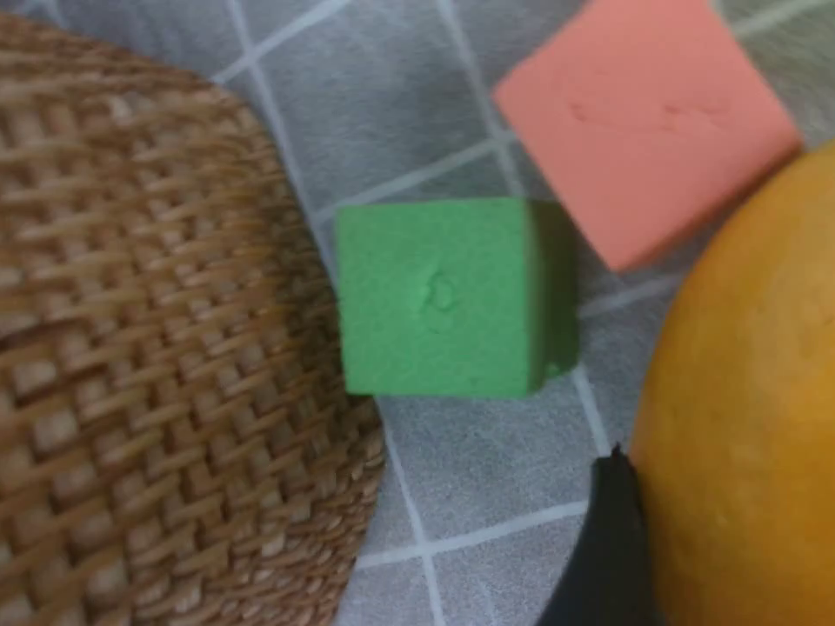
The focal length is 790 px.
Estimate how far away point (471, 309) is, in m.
0.133
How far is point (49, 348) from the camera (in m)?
0.120
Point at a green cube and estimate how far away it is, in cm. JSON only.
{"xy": [443, 295], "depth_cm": 13.5}
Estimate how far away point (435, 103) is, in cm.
16.4
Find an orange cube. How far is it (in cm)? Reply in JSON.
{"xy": [643, 131], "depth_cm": 11.5}
